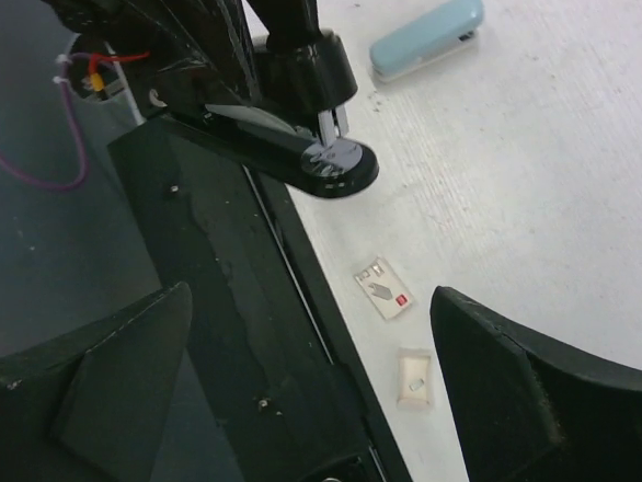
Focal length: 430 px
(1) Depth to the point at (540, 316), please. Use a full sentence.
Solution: From the lens, the point at (540, 316) is about 386 mm away.
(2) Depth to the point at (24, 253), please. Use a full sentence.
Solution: From the lens, the point at (24, 253) is about 499 mm away.
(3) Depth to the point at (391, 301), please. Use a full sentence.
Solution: From the lens, the point at (391, 301) is about 396 mm away.
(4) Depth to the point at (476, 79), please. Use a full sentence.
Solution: From the lens, the point at (476, 79) is about 411 mm away.
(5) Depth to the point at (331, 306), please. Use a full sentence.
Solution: From the lens, the point at (331, 306) is about 427 mm away.
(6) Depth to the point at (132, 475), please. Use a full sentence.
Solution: From the lens, the point at (132, 475) is about 102 mm away.
